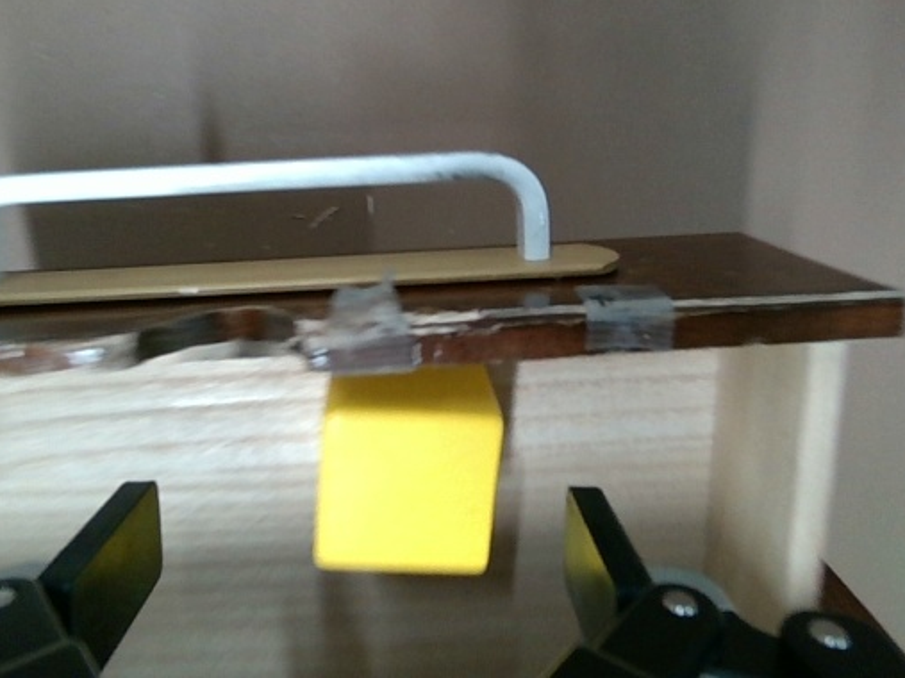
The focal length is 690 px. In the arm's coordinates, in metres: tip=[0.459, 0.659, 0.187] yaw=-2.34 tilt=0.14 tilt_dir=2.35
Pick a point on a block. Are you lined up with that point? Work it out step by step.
Block: pixel (406, 468)
Spot straight below the gripper: (373, 465)
Offset right in the picture ~ 0.008 m
Offset up in the picture ~ -0.001 m
Picture right, in the arm's axes = (cos(yaw), sin(yaw)) = (cos(-2.34), sin(-2.34)) = (-0.696, -0.718)
Picture up, in the arm's axes = (-sin(yaw), cos(yaw)) = (0.718, -0.696)
Move = offset right * picture right + offset up * picture up = 0.008 * (-0.696, -0.718) + (-0.001) * (0.718, -0.696) = (-0.006, -0.005) m
Goal = tip + move = (0.459, 0.659) + (-0.006, -0.005) = (0.453, 0.654) m
Length of the move = sqrt((-0.006)**2 + (-0.005)**2) = 0.008 m
Lined up (within 0.02 m)? 0.008 < 0.02, so yes
